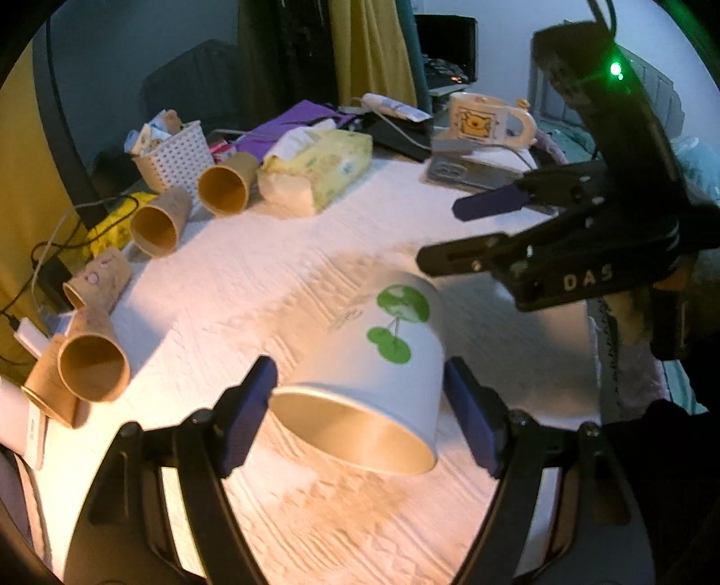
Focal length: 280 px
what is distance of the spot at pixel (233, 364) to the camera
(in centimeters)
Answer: 18.4 centimeters.
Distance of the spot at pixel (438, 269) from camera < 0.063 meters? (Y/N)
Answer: N.
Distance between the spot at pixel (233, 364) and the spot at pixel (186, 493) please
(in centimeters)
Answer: 15.3 centimeters.
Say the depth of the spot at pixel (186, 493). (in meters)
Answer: 0.040 meters.
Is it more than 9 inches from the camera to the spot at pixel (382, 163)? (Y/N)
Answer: Y.
